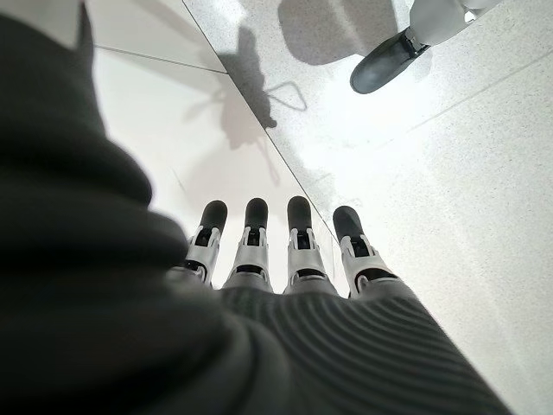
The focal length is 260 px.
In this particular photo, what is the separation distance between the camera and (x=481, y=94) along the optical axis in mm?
476

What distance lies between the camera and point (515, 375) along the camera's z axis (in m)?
0.661

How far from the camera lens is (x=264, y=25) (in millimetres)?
512

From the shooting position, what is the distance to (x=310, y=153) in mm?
585

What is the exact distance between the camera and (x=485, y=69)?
1.512ft

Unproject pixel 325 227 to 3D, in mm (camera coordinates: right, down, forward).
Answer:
(174, 43, 624)

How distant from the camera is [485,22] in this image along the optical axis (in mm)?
436

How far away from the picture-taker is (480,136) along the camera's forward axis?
0.501 metres

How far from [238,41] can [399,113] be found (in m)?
0.363

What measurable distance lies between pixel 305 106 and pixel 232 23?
0.732ft

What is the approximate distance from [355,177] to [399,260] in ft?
0.797

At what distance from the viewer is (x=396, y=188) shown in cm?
57.2

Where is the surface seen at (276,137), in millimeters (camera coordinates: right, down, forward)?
(52, -168, 587)

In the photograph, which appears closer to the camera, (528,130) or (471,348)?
(528,130)

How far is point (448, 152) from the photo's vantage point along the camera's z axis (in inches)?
20.65

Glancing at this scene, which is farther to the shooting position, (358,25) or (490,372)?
(490,372)

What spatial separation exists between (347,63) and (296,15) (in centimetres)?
13.5

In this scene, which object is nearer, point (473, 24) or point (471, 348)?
point (473, 24)

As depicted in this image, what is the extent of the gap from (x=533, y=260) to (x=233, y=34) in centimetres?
82.5

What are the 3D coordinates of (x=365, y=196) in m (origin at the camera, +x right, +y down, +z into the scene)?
(0.258, -0.031, 0.594)

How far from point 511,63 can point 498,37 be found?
5.3 cm
